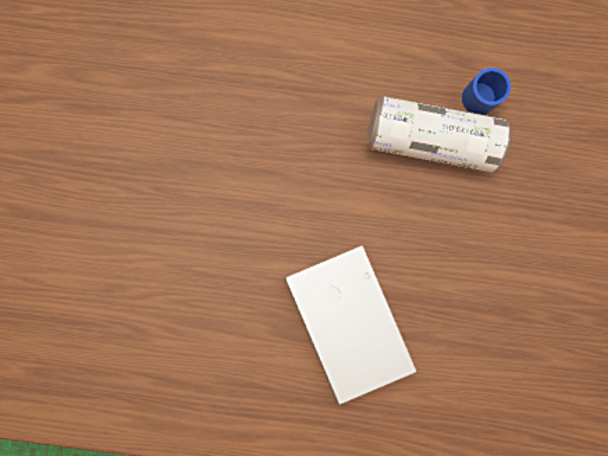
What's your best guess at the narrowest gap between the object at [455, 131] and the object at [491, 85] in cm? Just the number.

0.9

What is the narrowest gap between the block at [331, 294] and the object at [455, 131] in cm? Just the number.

9.8

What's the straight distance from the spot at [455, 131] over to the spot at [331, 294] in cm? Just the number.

20.0

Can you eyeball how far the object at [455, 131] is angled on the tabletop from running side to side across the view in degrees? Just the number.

11

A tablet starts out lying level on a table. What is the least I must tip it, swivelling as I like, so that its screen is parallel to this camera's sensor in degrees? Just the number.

8

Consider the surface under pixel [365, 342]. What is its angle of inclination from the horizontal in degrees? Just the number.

0

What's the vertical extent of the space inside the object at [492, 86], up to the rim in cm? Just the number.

3.8

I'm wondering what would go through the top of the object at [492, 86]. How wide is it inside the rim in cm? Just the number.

3.1

